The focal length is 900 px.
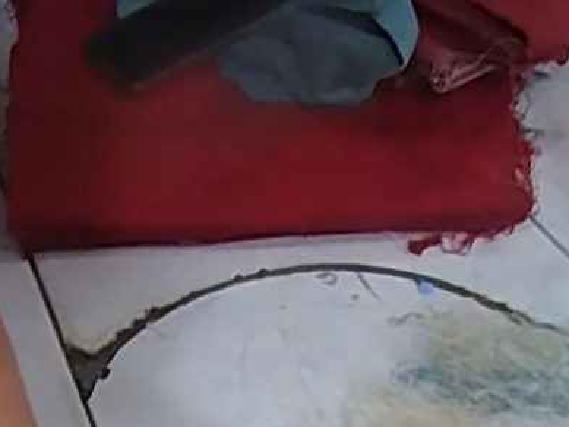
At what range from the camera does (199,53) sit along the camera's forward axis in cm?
74.6

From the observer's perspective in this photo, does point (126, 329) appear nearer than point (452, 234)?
Yes

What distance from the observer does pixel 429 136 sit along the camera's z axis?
72.9 centimetres

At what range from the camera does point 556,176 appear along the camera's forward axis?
2.659 ft

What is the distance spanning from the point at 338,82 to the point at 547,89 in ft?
1.108

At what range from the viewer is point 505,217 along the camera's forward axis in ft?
2.437

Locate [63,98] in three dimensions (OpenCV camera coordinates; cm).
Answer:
(-17.7, -9.2, 71.3)

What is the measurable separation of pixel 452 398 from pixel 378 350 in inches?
2.56

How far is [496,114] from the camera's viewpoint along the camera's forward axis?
0.757 m

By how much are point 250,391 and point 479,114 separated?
0.290 meters

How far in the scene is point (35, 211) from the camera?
70.5 centimetres

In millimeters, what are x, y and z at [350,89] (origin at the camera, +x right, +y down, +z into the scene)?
(51, -96, 696)

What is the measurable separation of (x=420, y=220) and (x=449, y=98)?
4.11 inches

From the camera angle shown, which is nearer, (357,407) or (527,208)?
(357,407)

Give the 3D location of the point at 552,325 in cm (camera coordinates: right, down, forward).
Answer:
(19.3, 8.0, 66.9)

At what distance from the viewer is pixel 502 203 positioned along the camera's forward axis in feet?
2.448

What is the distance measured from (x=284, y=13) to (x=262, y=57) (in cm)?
3.9

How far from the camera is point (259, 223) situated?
0.731 metres

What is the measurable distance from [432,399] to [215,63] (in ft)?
1.020

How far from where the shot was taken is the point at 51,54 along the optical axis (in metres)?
0.751

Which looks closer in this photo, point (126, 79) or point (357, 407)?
point (357, 407)
